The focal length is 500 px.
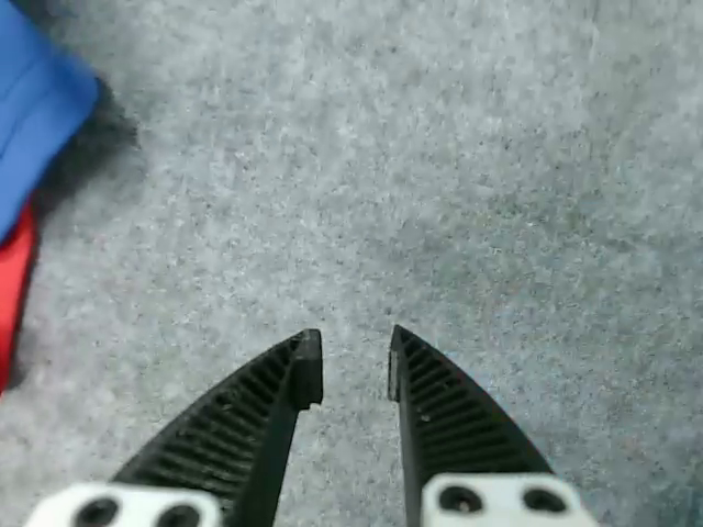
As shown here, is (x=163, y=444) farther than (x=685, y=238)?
No

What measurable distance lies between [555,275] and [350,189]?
74 mm

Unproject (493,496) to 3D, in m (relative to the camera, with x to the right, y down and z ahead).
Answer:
(0.022, 0.034, 0.072)

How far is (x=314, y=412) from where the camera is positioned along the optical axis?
0.567 ft

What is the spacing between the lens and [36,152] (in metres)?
0.14

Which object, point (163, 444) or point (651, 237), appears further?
point (651, 237)

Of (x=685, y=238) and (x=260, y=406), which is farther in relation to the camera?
(x=685, y=238)

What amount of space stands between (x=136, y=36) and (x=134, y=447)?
0.14m

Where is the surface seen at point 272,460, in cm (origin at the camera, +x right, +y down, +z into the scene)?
(-1.3, 3.9, 9.9)

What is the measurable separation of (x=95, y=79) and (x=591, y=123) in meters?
0.16

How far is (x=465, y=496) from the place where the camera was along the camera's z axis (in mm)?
74

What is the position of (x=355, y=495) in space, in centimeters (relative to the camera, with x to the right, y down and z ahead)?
(0.6, 8.3, 17.8)

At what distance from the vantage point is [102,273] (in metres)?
0.17

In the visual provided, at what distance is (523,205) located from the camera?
16.5 centimetres

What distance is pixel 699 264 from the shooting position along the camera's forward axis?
169 mm

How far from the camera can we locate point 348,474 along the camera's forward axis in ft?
0.58

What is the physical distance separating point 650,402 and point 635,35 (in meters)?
0.12

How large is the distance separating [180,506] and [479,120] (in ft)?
0.45

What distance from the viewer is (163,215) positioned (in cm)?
16.2

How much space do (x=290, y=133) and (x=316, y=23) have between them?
1.35 inches

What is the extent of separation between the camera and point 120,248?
0.537 ft
